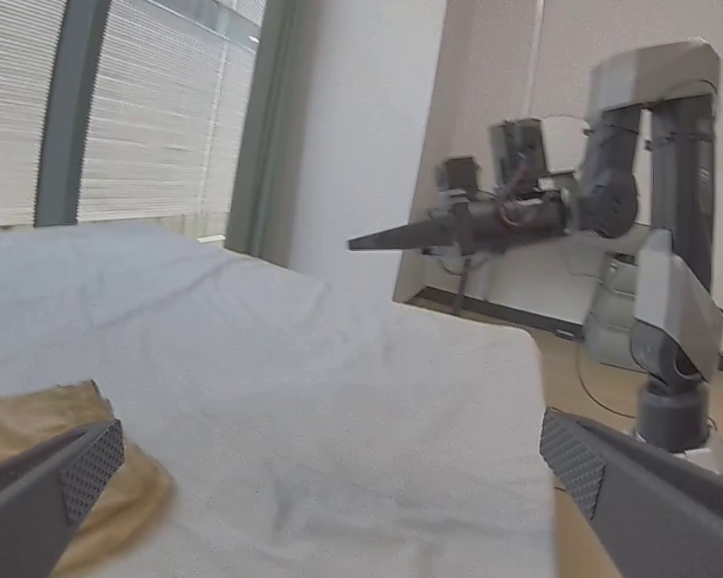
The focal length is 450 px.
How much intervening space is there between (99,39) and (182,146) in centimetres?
69.3

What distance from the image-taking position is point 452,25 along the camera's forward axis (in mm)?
2057

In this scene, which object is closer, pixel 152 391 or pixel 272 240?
pixel 152 391

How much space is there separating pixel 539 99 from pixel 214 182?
6.515 ft

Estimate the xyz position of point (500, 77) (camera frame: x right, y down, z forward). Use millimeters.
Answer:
(888, -1279, 2528)

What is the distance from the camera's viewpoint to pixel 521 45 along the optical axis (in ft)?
8.015

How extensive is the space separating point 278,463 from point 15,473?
51.9 cm

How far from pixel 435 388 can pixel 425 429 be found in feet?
0.476

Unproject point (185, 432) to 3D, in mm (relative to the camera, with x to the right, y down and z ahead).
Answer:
(-223, 191, 555)

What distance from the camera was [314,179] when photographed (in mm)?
2203

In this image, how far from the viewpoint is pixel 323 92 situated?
2.089 meters

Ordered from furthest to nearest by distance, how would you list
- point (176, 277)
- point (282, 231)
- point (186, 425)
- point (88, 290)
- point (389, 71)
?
point (282, 231) → point (389, 71) → point (176, 277) → point (88, 290) → point (186, 425)

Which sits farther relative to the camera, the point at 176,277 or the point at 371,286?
the point at 371,286

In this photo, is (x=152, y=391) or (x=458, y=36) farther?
(x=458, y=36)

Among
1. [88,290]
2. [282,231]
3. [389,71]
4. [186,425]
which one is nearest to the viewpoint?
[186,425]

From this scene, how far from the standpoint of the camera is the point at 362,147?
2108mm

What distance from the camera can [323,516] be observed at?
481mm

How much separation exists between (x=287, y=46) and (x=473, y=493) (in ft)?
6.893

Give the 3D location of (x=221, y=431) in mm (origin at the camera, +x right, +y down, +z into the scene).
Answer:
(-181, 193, 578)

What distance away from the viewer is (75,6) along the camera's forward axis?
1.121 m

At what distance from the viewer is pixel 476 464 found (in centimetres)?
63.5

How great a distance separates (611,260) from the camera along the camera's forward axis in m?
2.268

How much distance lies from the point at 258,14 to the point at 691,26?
2.642 m
